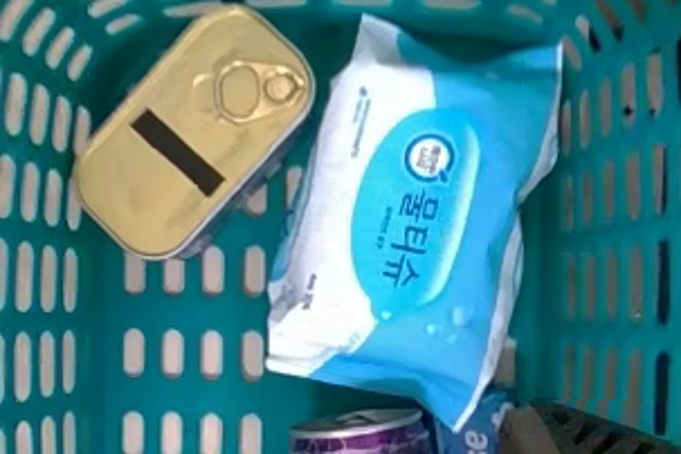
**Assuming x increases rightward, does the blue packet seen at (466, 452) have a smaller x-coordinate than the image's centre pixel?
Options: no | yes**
no

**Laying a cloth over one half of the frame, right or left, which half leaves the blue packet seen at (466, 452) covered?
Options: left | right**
right

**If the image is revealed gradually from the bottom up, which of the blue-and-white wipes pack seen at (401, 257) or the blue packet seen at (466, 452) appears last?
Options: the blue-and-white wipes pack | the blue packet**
the blue-and-white wipes pack

